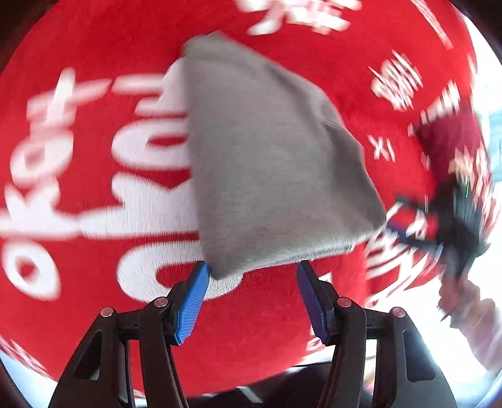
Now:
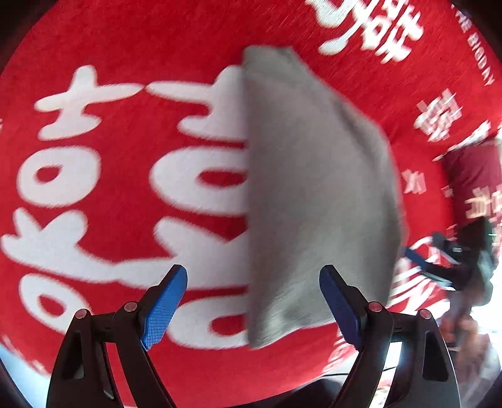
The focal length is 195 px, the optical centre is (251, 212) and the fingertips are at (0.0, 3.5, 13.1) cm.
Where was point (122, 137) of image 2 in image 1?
[91, 121]
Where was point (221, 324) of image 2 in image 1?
[168, 271]
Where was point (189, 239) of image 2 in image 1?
[139, 191]
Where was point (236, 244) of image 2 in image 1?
[179, 192]
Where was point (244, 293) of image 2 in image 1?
[189, 238]
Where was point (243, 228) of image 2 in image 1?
[185, 178]
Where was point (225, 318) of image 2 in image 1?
[172, 264]
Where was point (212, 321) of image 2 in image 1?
[160, 267]
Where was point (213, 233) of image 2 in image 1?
[159, 184]
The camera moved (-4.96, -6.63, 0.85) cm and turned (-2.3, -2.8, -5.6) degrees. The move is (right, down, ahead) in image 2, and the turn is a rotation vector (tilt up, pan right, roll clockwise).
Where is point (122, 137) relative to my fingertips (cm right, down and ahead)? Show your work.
In image 1: (91, 121)
Lens distortion: too large to triangulate
Estimated depth ≈ 16.6 cm
Right of the camera ≈ -14.0 cm
Down from the camera ≈ -8.2 cm
From the fingertips = (right, down, depth) - fingertips = (-14.0, -8.2, 16.6) - (0.0, 3.5, 13.1) = (-14.0, -11.7, 3.5) cm
Would closing now pinch that exact spot? no
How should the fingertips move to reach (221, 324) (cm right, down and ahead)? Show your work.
In image 1: (168, 271)
Lens distortion: too large to triangulate
Estimated depth ≈ 17.3 cm
Right of the camera ≈ -3.1 cm
Down from the camera ≈ 11.5 cm
From the fingertips = (right, down, depth) - fingertips = (-3.1, 11.5, 17.3) - (0.0, 3.5, 13.1) = (-3.1, 8.0, 4.2) cm
Would closing now pinch that exact spot? no
